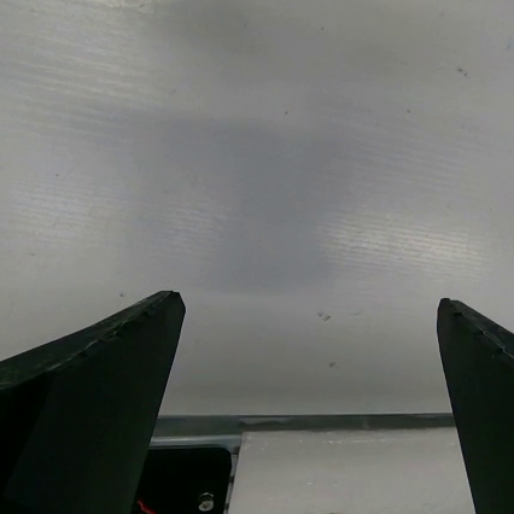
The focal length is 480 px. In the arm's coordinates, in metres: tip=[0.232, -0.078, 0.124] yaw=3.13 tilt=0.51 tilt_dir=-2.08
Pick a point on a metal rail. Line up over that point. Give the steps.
Metal rail: pixel (302, 421)
Where the gripper would land: (259, 194)
Gap right in the image: about 0.022 m
Gap up in the image: about -0.171 m
Image right, in the arm's axes = (cos(yaw), sin(yaw)) = (cos(3.13), sin(3.13)) = (-1.000, 0.012)
Image up, in the arm's axes = (-sin(yaw), cos(yaw)) = (-0.012, -1.000)
Move = gap right * image right + gap up * image up = 0.022 * (-1.000, 0.012) + (-0.171) * (-0.012, -1.000) = (-0.020, 0.171) m
Target = tip + move = (0.232, -0.078) + (-0.020, 0.171) = (0.212, 0.093) m
Distance to move = sqrt((-0.020)^2 + 0.171^2) = 0.172 m
Lined up before moving (within 0.02 m)? 0.172 >= 0.02, so no
